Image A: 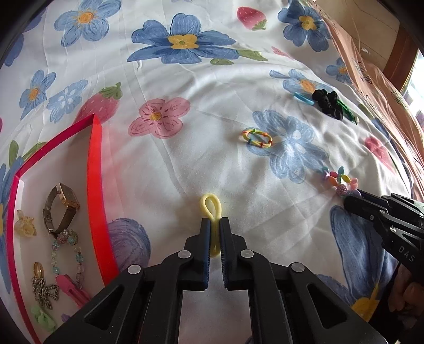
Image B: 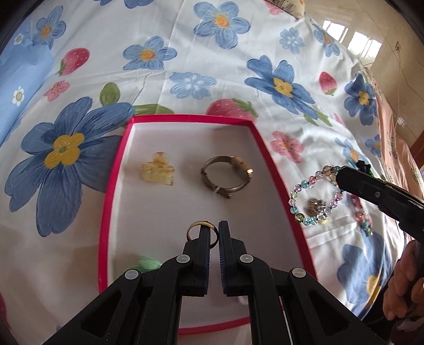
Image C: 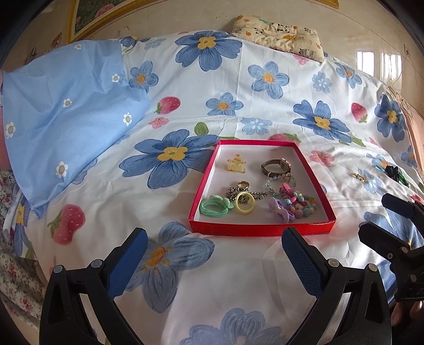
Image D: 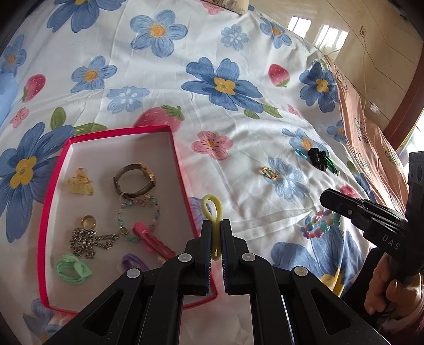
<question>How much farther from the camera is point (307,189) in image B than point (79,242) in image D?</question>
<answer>10.1 cm</answer>
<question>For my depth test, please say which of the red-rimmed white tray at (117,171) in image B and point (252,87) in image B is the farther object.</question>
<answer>point (252,87) in image B</answer>
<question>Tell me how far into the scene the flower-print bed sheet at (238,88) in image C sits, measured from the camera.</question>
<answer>approx. 58.6 cm</answer>
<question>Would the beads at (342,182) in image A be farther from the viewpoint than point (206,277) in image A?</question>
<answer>yes</answer>
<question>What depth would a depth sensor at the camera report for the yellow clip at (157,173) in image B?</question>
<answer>approx. 19.7 cm</answer>
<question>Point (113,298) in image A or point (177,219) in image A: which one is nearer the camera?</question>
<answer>point (113,298) in image A</answer>
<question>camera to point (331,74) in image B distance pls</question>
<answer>approx. 50.4 cm</answer>
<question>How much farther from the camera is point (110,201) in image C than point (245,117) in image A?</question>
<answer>9.5 cm</answer>
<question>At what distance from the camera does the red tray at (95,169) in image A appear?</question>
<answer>approx. 12.7 cm</answer>
